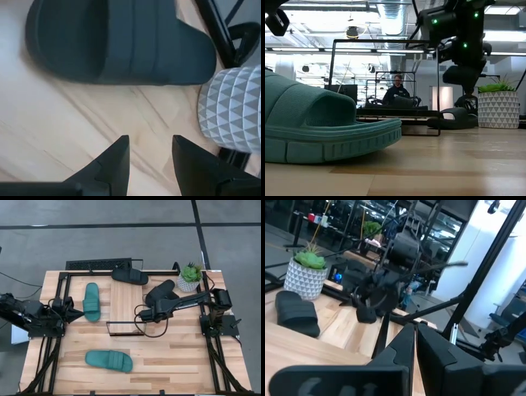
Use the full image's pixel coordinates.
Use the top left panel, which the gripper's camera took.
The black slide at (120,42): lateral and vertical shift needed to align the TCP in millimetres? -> 21 left / 50 up
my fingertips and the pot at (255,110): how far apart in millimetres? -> 195
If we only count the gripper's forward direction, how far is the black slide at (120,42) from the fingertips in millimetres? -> 72
